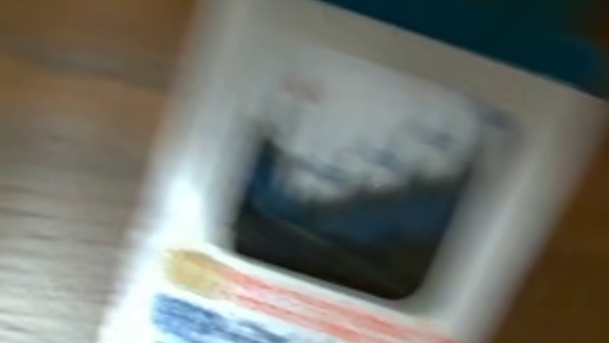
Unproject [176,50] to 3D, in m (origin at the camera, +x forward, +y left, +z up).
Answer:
(0.153, 0.029, 0.027)

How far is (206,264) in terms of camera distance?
144mm

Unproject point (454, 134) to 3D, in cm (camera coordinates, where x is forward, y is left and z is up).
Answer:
(14.4, -2.8, 0.7)

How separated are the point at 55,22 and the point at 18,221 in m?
0.048

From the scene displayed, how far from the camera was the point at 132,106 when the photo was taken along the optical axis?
155 mm

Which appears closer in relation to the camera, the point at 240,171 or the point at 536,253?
the point at 240,171

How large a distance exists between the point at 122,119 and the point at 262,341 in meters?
0.058

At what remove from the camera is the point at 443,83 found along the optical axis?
5.52 inches

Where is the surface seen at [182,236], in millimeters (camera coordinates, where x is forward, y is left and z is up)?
(142, 25, -13)

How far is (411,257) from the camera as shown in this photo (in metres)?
0.150

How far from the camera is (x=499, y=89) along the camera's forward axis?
14.2cm

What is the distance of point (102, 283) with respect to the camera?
16.6 cm

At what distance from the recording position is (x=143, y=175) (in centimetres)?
16.0

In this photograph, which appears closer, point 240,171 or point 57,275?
point 240,171

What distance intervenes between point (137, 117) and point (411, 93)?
0.197 ft

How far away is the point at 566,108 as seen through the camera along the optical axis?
0.472ft

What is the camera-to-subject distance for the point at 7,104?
150 mm

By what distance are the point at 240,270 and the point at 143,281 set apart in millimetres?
21

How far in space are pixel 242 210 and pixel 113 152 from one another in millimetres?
37

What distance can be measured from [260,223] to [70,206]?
48 mm
